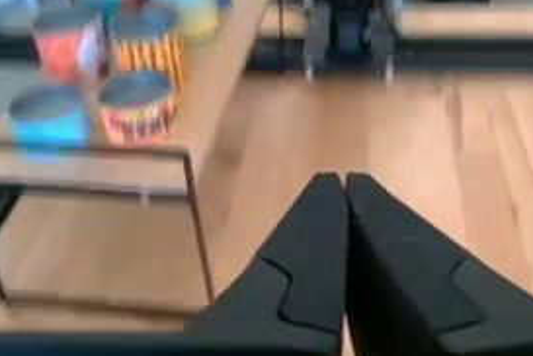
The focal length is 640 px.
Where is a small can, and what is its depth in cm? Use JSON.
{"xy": [67, 24], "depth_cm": 57.0}
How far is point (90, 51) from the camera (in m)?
0.56
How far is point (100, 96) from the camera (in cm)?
51.5
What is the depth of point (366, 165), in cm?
70.3
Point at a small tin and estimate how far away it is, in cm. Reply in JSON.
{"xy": [49, 116], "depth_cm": 49.8}
